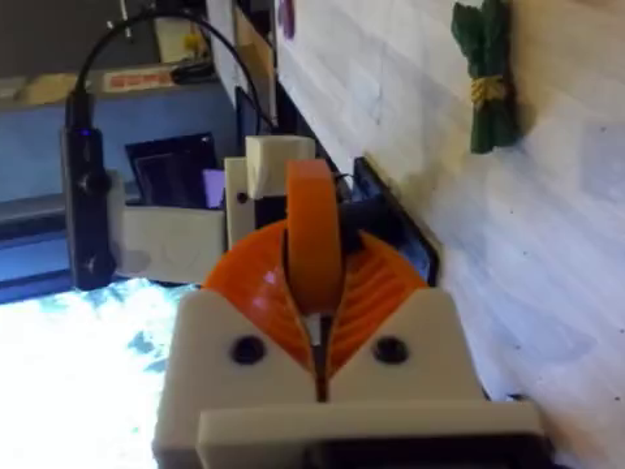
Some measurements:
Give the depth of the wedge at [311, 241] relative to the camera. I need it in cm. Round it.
approx. 17 centimeters
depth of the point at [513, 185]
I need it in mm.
approx. 342 millimeters
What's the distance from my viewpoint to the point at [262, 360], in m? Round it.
approx. 0.13 meters
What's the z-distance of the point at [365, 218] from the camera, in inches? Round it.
approx. 21 inches
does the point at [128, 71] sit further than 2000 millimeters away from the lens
yes
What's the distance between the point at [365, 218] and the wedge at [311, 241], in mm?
approx. 374 millimeters
